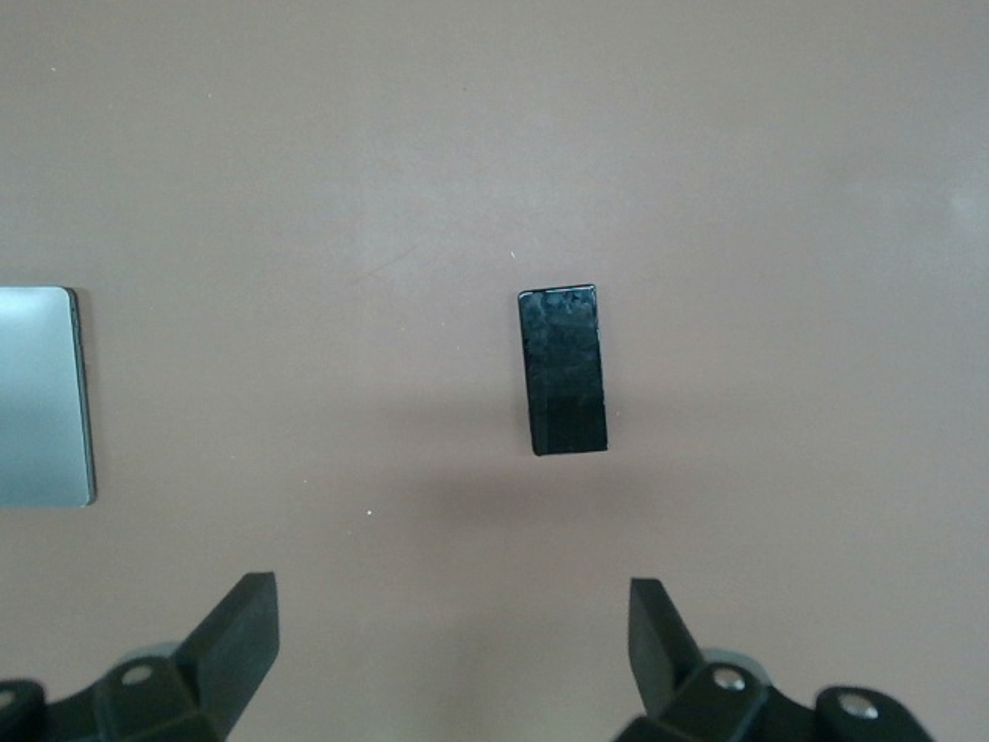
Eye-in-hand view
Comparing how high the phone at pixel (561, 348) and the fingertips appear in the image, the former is higher.
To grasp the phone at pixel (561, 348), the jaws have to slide right.
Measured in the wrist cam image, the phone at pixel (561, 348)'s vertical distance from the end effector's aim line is 37 millimeters up.
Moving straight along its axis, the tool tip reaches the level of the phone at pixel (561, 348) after 396 millimeters.
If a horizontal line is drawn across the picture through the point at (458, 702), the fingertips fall above it.
